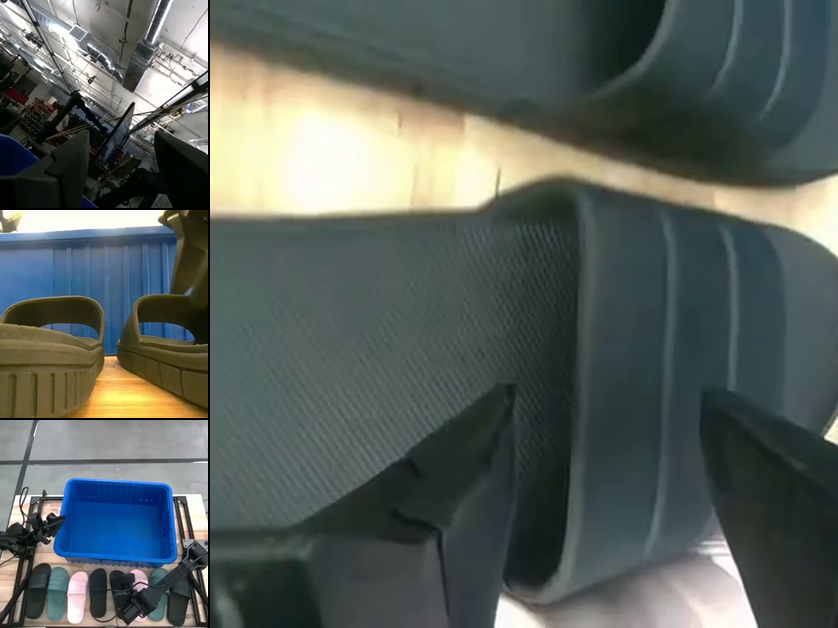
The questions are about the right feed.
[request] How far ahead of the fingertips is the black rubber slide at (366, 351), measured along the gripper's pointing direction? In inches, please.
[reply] about 0.8 in
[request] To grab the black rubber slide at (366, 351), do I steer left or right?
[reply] left
